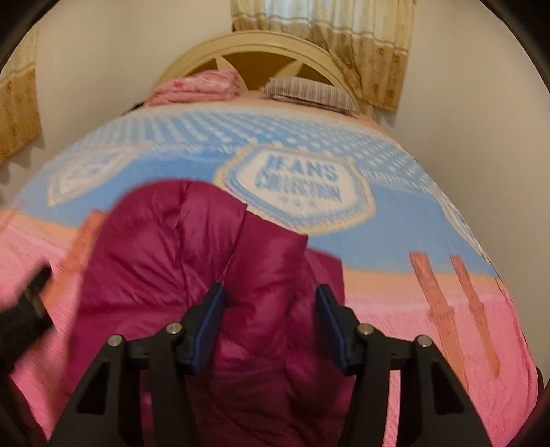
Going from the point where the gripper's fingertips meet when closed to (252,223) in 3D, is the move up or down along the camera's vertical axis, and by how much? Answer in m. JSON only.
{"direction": "up", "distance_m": 0.042}

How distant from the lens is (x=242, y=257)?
112 mm

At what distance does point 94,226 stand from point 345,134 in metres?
0.840

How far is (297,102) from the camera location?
1110mm

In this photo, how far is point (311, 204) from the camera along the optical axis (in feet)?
1.192

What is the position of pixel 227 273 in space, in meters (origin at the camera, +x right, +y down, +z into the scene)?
(-0.023, 0.022, 0.114)

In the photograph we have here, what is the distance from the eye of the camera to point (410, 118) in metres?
1.303

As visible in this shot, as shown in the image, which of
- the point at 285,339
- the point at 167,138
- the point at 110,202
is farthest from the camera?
the point at 167,138

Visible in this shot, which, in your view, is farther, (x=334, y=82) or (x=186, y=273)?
(x=334, y=82)

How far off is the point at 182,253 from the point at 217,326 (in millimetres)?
48

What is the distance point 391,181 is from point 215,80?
121.3 cm

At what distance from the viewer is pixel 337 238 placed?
30.9cm

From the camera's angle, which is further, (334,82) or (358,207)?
(334,82)

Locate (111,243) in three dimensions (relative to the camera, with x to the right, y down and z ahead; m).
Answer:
(-0.102, 0.007, 0.109)

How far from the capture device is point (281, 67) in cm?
119.5

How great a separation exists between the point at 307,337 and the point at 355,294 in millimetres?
169

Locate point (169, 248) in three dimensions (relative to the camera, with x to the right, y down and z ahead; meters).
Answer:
(-0.057, 0.008, 0.112)

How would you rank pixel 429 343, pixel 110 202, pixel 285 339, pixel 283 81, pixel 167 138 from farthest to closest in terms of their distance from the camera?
pixel 283 81, pixel 167 138, pixel 110 202, pixel 285 339, pixel 429 343

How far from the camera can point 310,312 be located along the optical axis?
102 mm

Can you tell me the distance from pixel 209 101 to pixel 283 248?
122.8 cm

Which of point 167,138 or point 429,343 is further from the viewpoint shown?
point 167,138

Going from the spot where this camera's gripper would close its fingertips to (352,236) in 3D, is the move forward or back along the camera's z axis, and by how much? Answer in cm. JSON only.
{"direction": "forward", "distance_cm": 18.9}

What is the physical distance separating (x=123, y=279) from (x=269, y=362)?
0.092 meters

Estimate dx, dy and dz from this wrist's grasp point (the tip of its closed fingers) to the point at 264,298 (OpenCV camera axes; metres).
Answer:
(-0.003, -0.006, -0.033)

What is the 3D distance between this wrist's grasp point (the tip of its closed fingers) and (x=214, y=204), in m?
0.065

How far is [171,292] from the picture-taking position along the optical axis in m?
0.104

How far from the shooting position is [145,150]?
478 mm
